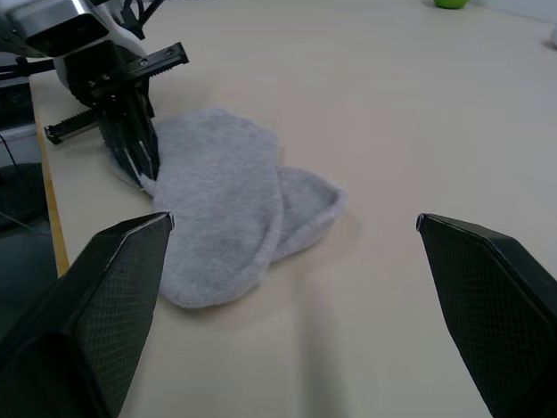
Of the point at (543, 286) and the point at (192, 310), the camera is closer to the point at (543, 286).
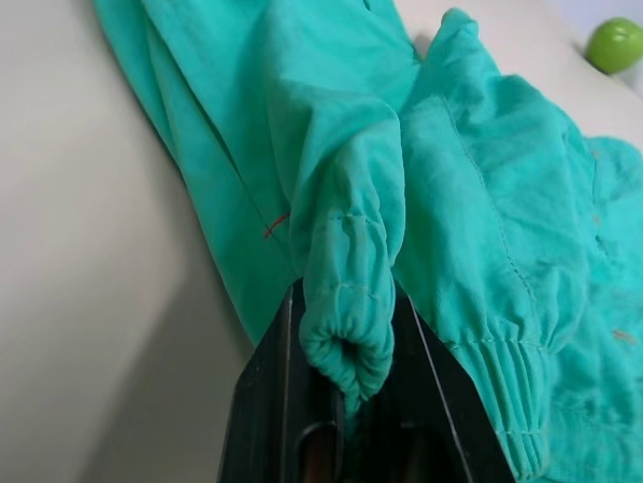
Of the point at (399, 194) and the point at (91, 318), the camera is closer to the point at (399, 194).
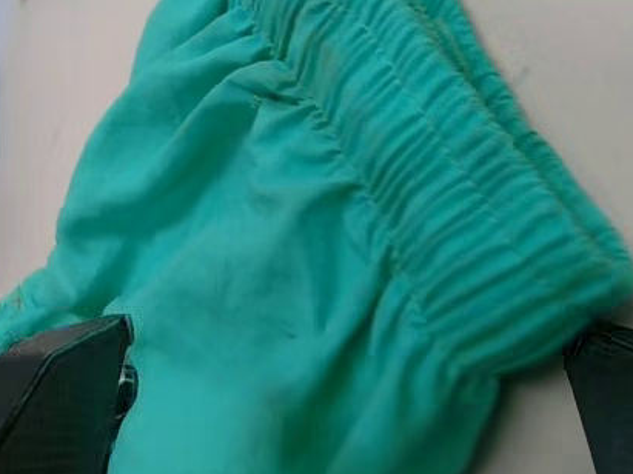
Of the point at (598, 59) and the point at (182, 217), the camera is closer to the point at (598, 59).
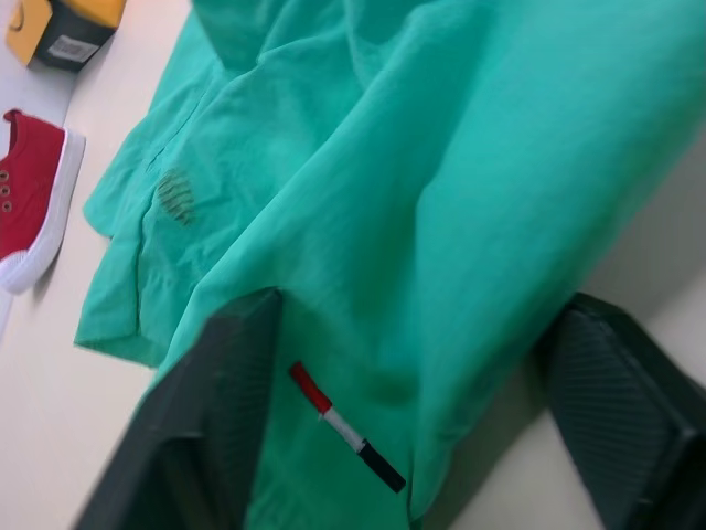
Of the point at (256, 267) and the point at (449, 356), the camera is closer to the point at (449, 356).
